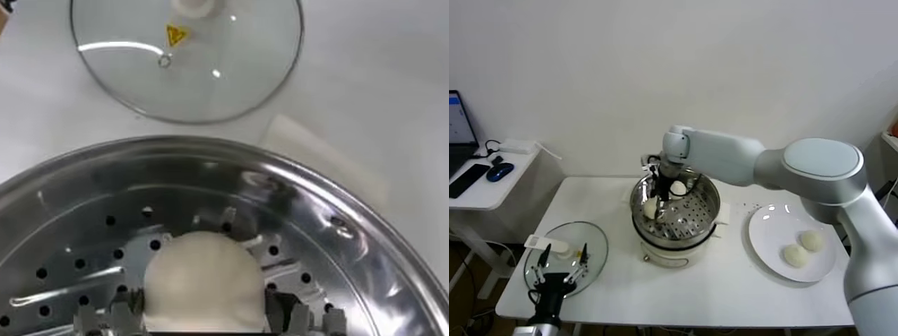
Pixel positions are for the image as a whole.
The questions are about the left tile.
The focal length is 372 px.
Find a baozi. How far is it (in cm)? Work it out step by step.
Pixel: (199, 283)
Endpoints: (144, 281), (263, 281)
Apparent span = 263 - 144 = 119 px
Actual span ~ 7.6 cm
Distance = focal length * actual span / apparent span = 372 * 7.6 / 119 = 23.8 cm
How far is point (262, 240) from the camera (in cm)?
25.1
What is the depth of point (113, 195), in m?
0.242
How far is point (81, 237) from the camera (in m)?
0.241
